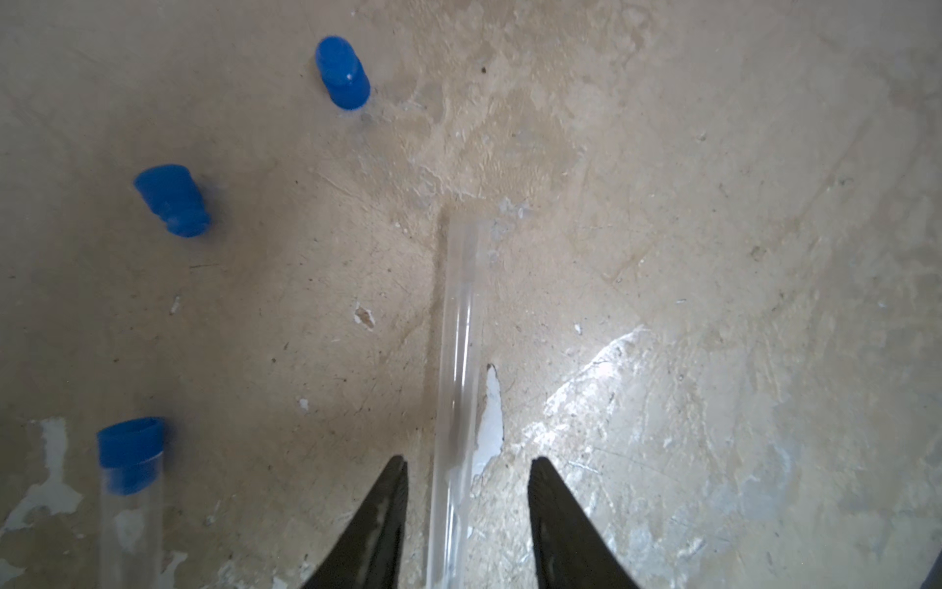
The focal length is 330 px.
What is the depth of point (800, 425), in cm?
13.7
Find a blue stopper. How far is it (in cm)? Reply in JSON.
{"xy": [335, 58], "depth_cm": 11.3}
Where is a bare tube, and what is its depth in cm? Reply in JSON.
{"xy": [459, 366], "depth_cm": 13.0}
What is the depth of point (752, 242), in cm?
13.8
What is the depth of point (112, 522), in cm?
12.1
